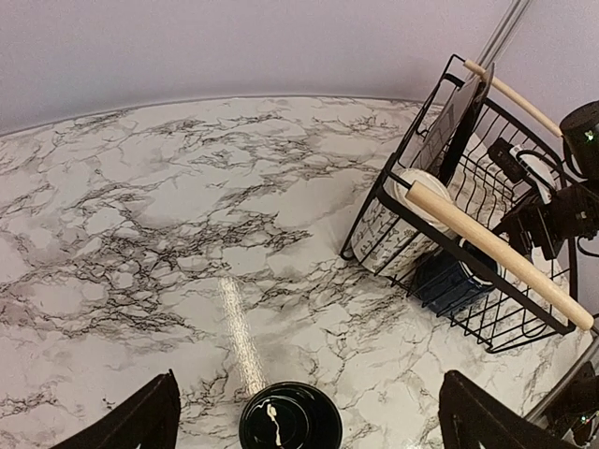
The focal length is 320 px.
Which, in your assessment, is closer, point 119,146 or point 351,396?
point 351,396

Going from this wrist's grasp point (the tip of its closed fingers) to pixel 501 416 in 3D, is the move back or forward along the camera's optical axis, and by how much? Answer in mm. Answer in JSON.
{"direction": "back", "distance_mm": 33}

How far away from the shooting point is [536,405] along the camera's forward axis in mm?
369

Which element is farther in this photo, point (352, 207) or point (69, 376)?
point (352, 207)

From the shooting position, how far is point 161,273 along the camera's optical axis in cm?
35.8

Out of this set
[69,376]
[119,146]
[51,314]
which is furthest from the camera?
[119,146]

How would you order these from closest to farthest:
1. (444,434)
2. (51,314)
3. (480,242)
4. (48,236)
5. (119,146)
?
(444,434)
(480,242)
(51,314)
(48,236)
(119,146)

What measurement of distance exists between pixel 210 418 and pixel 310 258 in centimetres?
23.6

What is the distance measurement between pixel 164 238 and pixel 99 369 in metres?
0.184

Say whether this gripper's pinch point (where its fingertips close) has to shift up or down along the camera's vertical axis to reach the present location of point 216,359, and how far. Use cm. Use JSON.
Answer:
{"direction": "down", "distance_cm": 9.0}

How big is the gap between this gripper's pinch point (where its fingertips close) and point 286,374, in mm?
263

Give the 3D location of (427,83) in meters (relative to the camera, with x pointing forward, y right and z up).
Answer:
(0.709, 0.312, 0.376)

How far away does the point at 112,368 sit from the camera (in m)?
0.283

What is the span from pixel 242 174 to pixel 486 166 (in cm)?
56.1

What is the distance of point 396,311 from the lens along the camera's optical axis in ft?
1.329

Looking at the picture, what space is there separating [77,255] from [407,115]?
0.703 m

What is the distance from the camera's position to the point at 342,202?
0.484 metres

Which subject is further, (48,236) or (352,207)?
(352,207)

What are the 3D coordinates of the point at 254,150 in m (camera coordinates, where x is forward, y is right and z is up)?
(0.500, -0.084, 0.131)

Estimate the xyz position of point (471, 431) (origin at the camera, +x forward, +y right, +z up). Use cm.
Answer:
(7.0, 4.8, -5.8)

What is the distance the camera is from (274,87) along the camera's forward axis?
0.599 meters

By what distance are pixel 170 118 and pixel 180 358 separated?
15.79 inches

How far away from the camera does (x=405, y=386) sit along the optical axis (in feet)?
1.151

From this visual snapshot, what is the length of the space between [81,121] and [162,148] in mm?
190

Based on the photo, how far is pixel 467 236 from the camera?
24.5cm

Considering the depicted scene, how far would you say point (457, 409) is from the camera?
7.8 cm

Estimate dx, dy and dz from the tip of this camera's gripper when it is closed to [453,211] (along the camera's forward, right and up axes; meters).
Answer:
(0.151, 0.122, 0.069)
